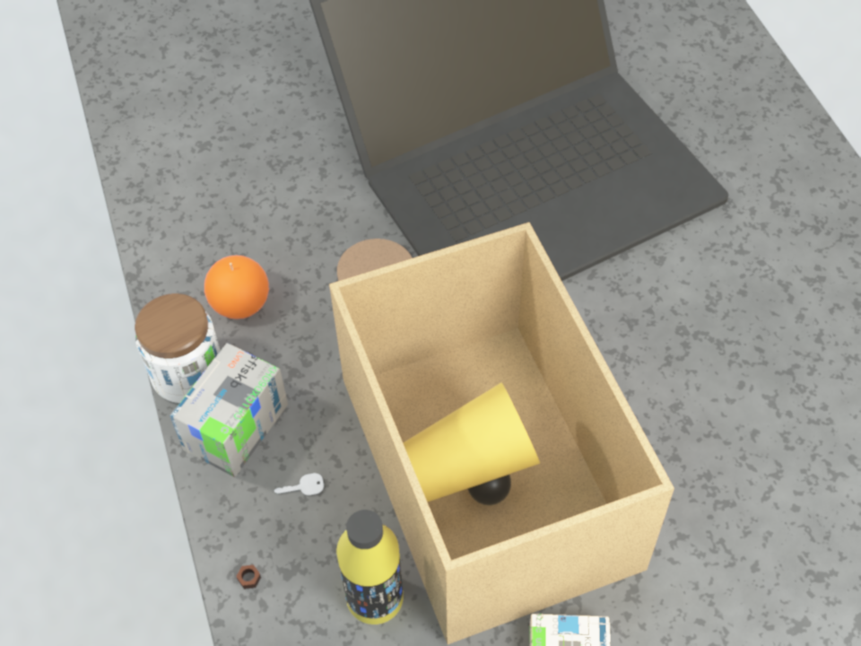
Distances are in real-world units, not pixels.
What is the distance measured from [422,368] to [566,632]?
321mm

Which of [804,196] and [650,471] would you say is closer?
[650,471]

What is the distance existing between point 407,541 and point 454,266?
0.264m

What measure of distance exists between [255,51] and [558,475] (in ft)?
2.286

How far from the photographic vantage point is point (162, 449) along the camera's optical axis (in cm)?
207.4

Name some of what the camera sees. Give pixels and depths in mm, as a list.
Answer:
- box (230, 409): 1149 mm
- nut (246, 571): 1126 mm

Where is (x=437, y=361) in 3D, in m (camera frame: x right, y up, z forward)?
(0.007, -0.040, 1.256)

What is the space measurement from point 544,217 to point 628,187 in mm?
106

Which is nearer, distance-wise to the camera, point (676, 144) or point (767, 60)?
point (676, 144)

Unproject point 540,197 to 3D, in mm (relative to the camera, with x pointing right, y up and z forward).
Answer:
(125, 142, 1365)

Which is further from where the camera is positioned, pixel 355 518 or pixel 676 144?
pixel 676 144

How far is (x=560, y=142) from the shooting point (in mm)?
1412

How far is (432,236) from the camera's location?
1338 millimetres

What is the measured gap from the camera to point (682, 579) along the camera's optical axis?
3.674ft

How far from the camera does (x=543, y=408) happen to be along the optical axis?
1222 millimetres

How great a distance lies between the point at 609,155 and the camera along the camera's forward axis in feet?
4.591

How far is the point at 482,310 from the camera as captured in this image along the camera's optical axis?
1.226 metres

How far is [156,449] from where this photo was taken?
207.3 cm
